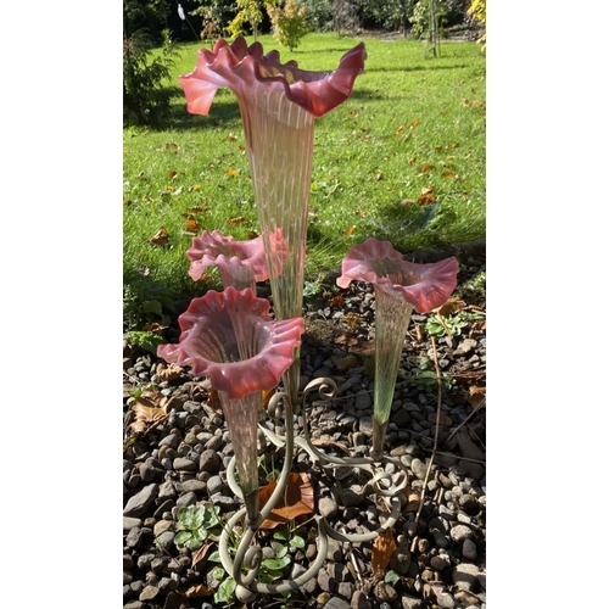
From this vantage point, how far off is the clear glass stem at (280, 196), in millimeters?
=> Looks like 758 mm.
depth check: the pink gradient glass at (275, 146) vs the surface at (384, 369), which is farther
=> It's the surface at (384, 369).
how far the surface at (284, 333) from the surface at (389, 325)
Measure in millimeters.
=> That's roughly 184 mm.
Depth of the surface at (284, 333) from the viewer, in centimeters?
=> I'd say 72.1 cm.
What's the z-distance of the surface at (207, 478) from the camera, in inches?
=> The surface at (207, 478) sits about 40.4 in away.
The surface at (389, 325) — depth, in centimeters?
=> Roughly 87.4 cm.
